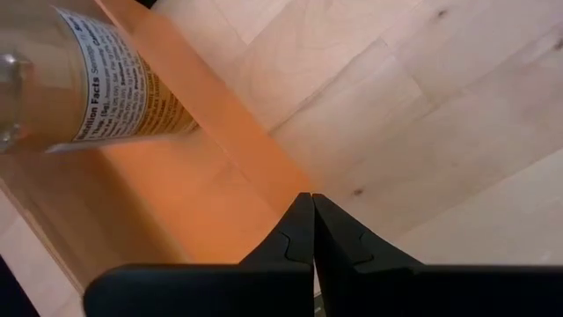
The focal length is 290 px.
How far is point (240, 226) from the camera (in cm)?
18.9
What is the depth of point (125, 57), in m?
0.115
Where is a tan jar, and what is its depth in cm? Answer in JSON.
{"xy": [84, 97], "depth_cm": 10.0}
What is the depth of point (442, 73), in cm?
13.7
